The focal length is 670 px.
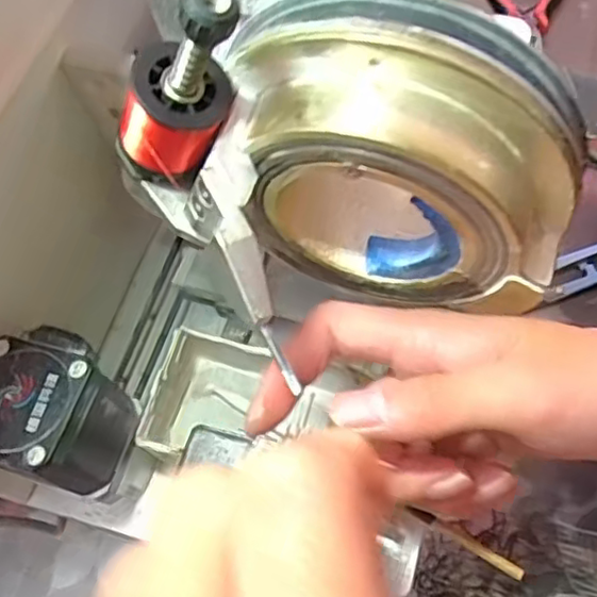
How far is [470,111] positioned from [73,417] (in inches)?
6.58

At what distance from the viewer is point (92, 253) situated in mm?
311

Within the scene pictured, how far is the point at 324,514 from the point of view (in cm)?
9.8

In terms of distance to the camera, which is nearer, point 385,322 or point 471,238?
point 471,238

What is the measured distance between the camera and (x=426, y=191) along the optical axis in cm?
18.2

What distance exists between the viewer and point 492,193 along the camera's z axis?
0.175 metres

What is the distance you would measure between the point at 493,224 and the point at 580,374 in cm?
5.4

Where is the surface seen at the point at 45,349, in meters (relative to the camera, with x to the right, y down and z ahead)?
(-0.090, 0.018, 0.251)

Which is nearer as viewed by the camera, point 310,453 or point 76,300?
point 310,453

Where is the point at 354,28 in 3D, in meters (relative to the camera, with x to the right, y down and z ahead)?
(0.015, -0.069, 0.169)

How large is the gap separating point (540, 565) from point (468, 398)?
0.482 feet

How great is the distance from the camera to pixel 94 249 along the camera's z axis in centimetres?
31.1

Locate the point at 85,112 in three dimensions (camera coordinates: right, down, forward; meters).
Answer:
(-0.085, -0.076, 0.279)

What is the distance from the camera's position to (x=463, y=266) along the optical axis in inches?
8.33

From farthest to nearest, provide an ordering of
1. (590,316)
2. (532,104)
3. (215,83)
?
1. (590,316)
2. (215,83)
3. (532,104)

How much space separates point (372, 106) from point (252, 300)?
0.062 metres

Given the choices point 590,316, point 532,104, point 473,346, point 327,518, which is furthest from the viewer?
point 590,316

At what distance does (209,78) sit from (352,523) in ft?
0.446

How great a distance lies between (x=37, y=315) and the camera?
0.993 ft

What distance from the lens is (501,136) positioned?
182 mm

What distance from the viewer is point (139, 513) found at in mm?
311

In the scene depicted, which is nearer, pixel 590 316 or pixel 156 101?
pixel 156 101

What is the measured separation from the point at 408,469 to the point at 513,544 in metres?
0.116
